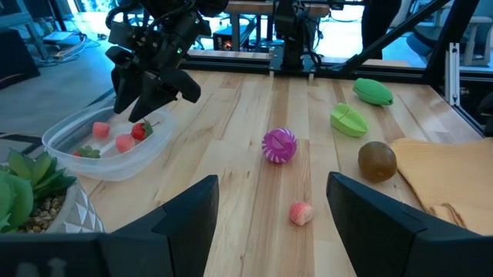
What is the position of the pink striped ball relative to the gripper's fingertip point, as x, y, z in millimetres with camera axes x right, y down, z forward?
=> (37, -17, 270)
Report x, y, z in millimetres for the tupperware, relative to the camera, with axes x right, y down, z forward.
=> (-296, -9, 409)
